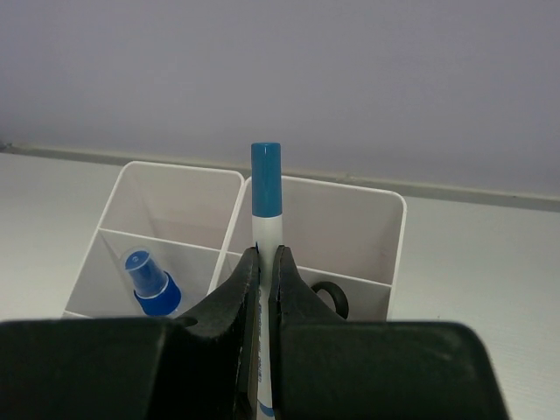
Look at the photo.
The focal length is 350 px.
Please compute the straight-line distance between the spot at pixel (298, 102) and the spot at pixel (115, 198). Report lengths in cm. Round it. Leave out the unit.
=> 24
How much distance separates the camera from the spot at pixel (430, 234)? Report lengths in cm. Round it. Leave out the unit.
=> 35
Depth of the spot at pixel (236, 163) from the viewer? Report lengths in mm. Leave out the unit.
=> 489
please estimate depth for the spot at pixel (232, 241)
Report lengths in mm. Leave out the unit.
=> 207
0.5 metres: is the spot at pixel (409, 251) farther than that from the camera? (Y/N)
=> N.
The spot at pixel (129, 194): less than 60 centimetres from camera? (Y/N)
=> Y.
